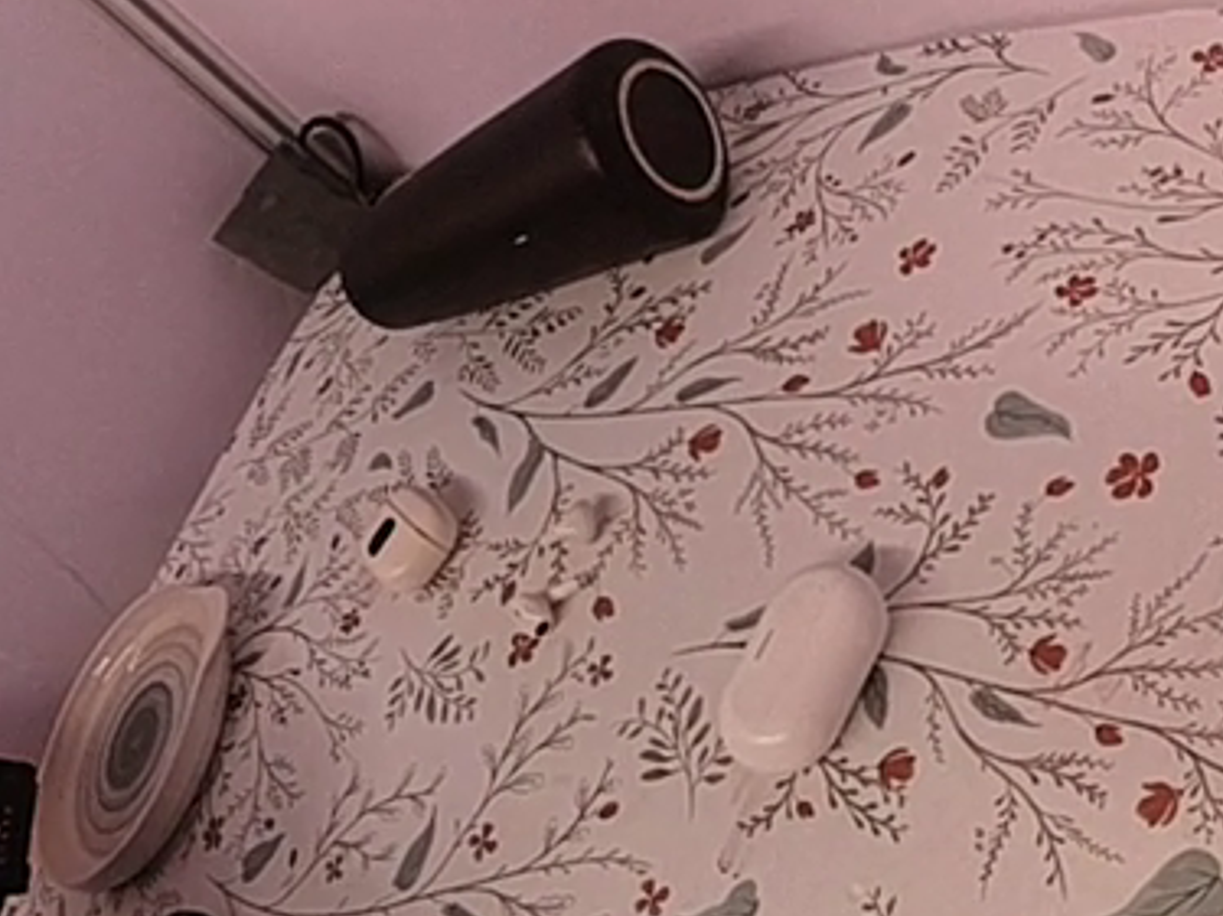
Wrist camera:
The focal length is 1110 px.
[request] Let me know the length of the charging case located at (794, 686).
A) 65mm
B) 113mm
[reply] A
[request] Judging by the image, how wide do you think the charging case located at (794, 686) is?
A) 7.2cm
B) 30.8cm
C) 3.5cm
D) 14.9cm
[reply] C
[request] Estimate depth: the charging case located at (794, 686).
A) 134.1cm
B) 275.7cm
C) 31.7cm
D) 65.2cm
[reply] C
